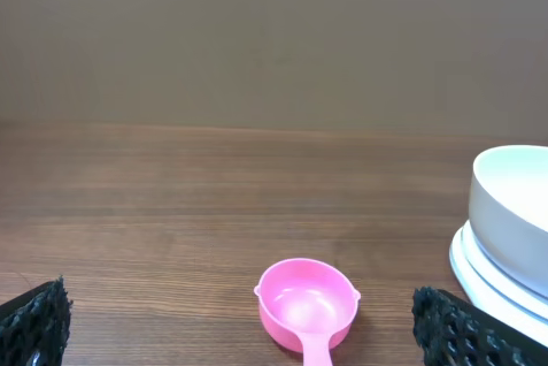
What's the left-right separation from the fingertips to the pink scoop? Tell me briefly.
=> About 4.5 cm right, I think.
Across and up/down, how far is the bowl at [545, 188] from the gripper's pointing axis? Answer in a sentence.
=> The gripper should go 28.0 cm right and 9.6 cm down.
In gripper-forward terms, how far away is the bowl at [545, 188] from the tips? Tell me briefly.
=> 23.9 cm along the approach axis.
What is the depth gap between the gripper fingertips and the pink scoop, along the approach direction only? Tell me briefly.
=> 16.5 cm from the fingertips.
